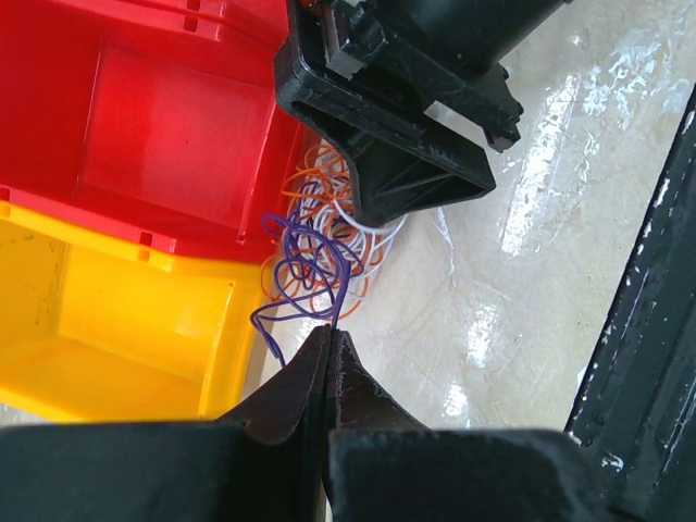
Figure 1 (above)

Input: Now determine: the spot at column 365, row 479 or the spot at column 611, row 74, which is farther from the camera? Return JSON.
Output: {"answer": "spot at column 611, row 74"}
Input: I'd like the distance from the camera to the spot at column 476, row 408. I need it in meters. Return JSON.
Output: {"answer_m": 0.293}
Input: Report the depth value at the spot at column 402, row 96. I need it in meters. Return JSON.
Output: {"answer_m": 0.144}
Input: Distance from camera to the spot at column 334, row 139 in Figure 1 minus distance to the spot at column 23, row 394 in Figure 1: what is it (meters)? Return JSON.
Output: {"answer_m": -0.105}
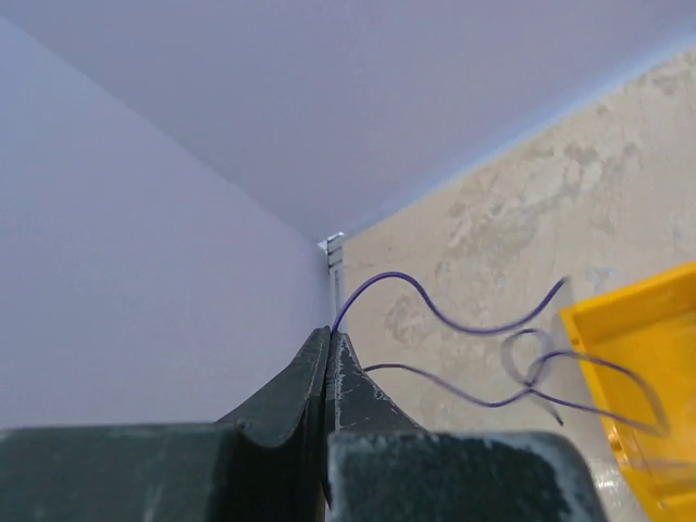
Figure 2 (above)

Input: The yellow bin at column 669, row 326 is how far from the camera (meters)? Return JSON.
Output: {"answer_m": 0.400}
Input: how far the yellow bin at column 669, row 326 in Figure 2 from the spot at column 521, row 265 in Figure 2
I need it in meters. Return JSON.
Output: {"answer_m": 0.169}
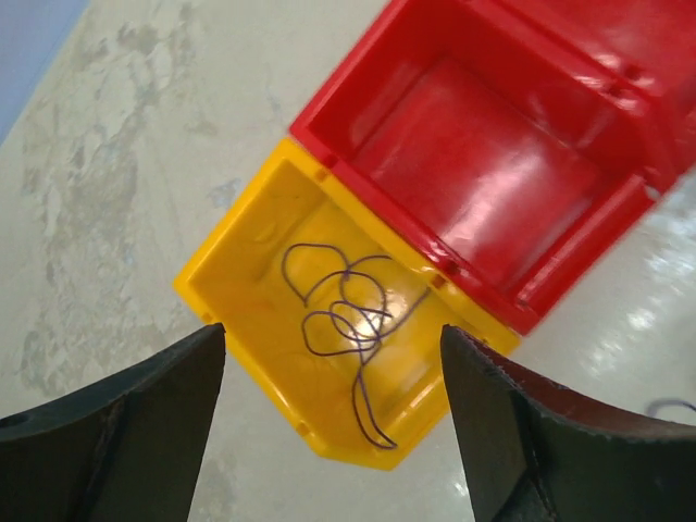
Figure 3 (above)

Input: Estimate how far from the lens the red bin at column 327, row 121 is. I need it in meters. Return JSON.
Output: {"answer_m": 0.253}
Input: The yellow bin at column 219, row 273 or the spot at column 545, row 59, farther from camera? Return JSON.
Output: {"answer": "yellow bin at column 219, row 273"}
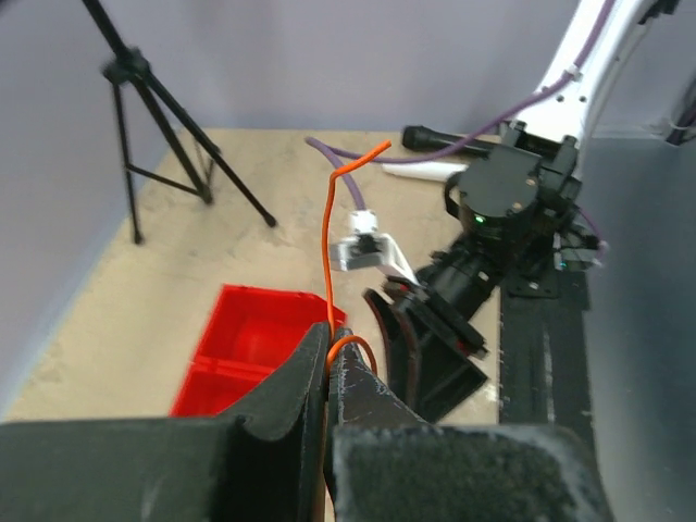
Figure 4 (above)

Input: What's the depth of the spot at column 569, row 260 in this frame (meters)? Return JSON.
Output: {"answer_m": 0.635}
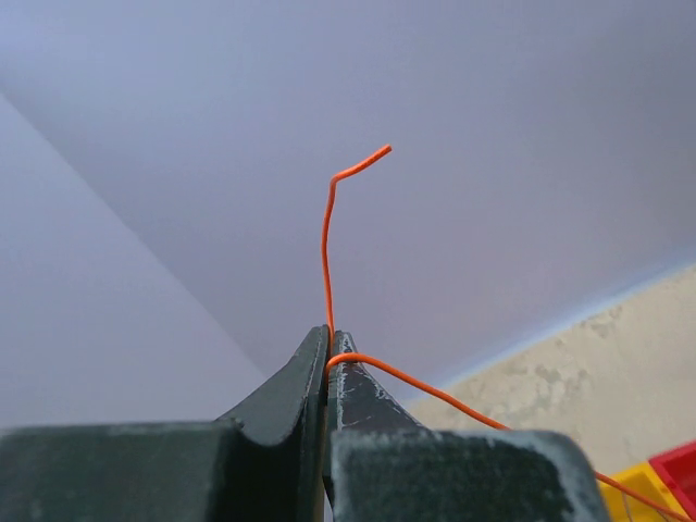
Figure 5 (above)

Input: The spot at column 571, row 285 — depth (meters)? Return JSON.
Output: {"answer_m": 0.775}
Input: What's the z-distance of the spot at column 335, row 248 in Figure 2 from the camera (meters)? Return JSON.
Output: {"answer_m": 0.802}
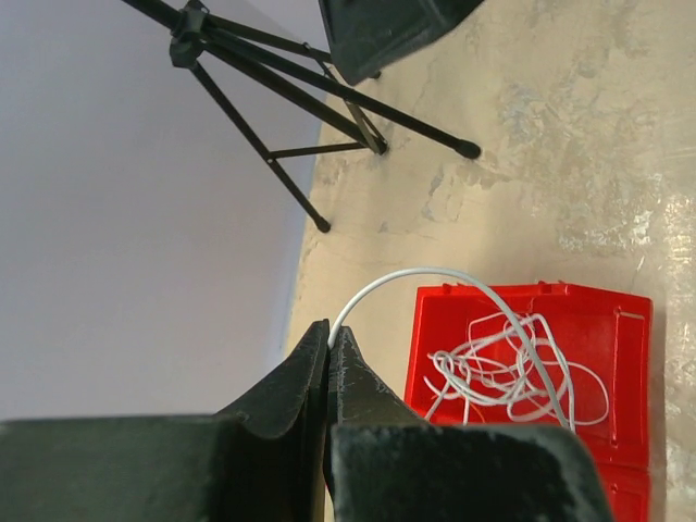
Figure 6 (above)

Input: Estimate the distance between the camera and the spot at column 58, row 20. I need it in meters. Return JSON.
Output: {"answer_m": 0.507}
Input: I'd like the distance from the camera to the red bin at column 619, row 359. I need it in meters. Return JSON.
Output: {"answer_m": 0.302}
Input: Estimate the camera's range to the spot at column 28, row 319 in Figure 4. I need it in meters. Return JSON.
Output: {"answer_m": 0.682}
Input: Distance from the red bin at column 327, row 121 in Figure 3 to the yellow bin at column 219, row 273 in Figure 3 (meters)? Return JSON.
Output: {"answer_m": 0.120}
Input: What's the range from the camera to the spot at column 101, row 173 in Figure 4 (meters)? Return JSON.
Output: {"answer_m": 0.803}
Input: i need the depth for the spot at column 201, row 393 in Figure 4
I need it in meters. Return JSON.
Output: {"answer_m": 0.559}
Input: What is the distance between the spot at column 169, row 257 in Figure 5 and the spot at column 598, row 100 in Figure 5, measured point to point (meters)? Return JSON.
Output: {"answer_m": 0.734}
